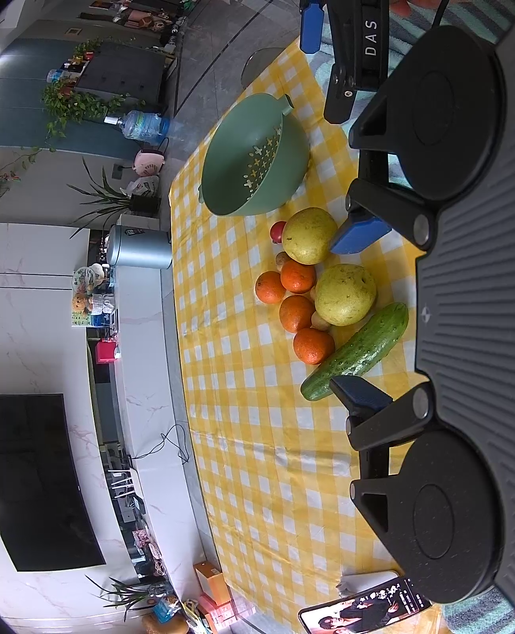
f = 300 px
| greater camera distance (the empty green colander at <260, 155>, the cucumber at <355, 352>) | The empty green colander. |
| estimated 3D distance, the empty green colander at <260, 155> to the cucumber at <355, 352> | 375 mm. |
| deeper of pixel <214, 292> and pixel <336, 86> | Pixel <214, 292>. |
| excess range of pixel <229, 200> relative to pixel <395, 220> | 384 mm. |
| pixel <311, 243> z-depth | 317 mm. |
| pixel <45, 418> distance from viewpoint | 1353 mm. |
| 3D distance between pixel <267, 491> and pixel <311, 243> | 398 mm. |
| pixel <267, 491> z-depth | 436 mm. |
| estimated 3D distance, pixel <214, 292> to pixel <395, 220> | 513 mm. |
